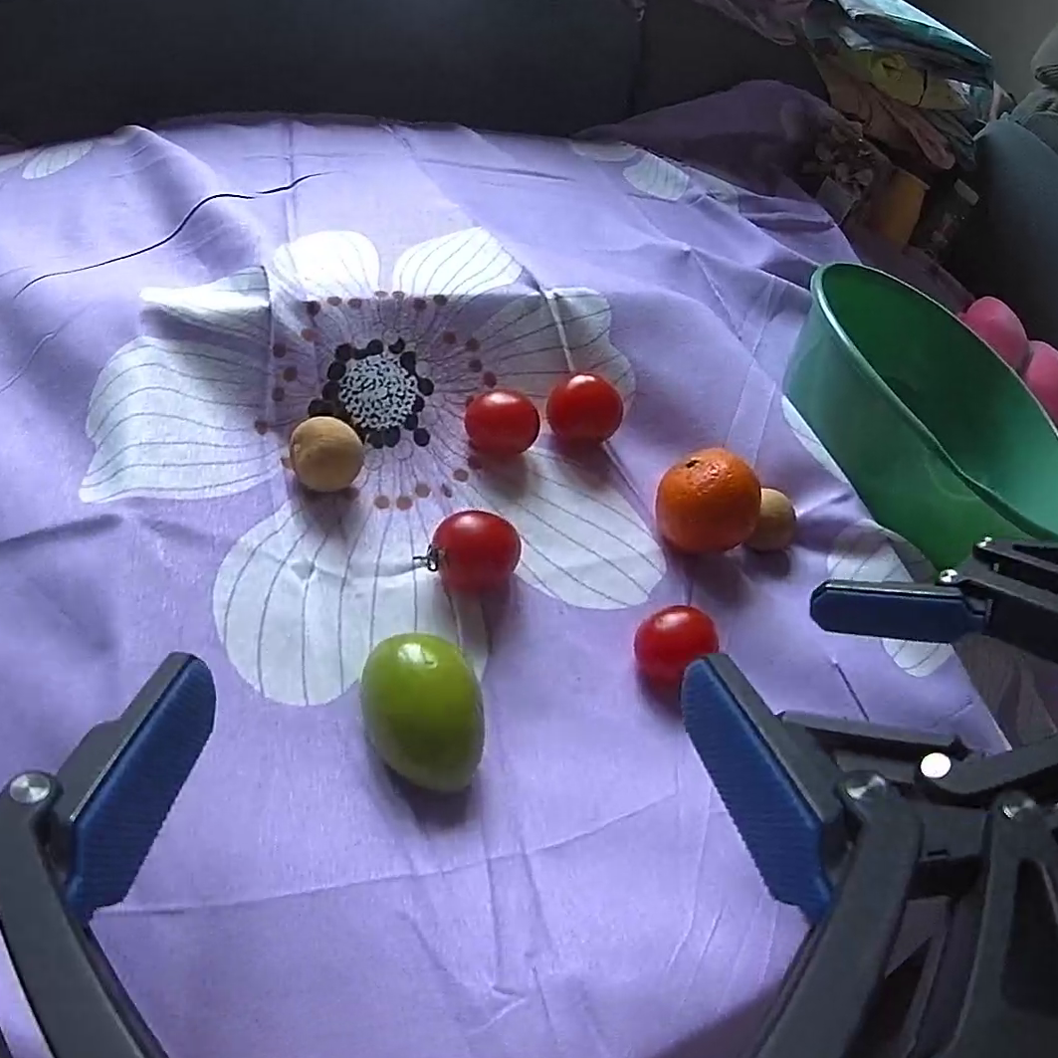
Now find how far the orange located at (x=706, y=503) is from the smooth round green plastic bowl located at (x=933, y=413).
0.268 metres
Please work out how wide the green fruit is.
0.031 metres
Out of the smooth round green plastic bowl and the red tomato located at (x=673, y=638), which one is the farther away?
The smooth round green plastic bowl
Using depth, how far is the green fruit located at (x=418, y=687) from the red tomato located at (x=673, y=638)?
0.086 metres
